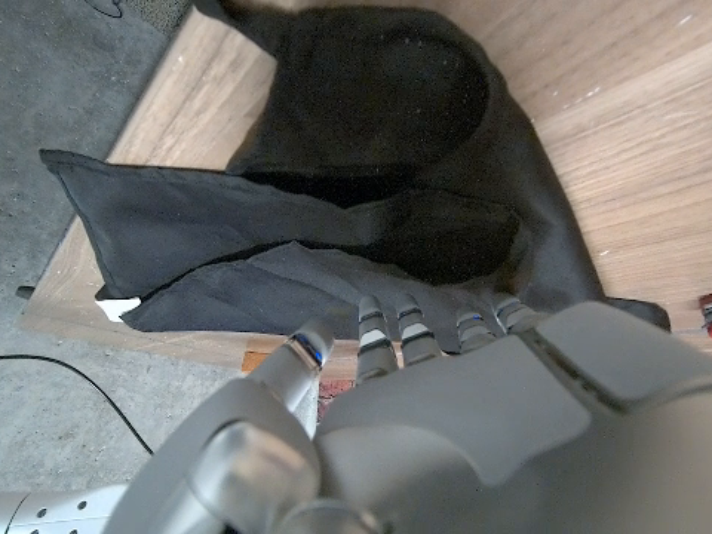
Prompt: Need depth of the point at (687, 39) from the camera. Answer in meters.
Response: It's roughly 0.099 meters from the lens.

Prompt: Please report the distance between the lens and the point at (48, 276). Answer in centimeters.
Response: The camera is 40.7 centimeters from the point at (48, 276).

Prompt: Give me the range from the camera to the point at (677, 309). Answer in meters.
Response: 0.278 meters.

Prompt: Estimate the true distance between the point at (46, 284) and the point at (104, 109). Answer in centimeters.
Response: Just about 74.1 centimeters.

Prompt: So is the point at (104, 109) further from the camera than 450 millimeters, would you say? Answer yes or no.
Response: Yes.

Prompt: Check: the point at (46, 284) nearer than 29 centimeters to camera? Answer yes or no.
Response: No.

